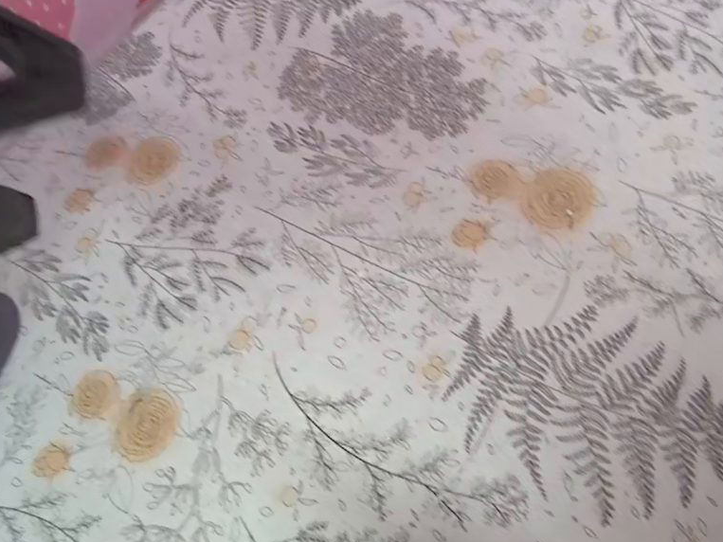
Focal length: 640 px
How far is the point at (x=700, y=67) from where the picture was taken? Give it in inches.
15.4 in
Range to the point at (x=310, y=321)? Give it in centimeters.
37.4 cm
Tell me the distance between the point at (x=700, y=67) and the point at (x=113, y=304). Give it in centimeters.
39.7 cm
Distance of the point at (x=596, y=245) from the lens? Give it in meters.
0.351 m
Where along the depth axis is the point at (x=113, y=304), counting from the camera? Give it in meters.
0.415 m
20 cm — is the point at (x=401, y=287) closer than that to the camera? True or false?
false
